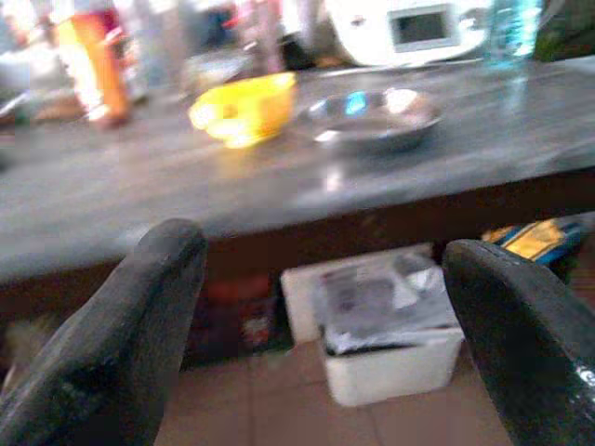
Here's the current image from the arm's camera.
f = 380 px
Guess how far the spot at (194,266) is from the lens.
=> 9.3 centimetres.
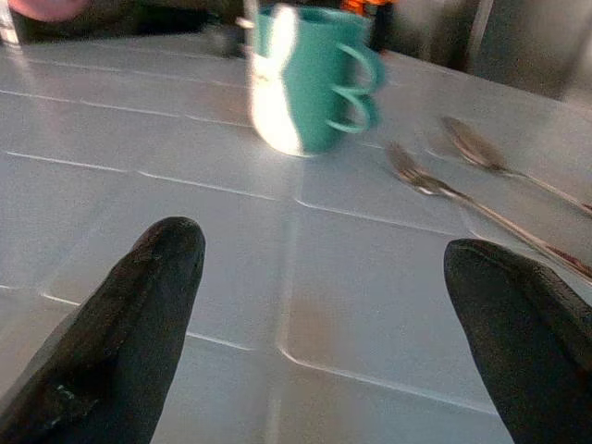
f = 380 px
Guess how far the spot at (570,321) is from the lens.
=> 6.4 centimetres.
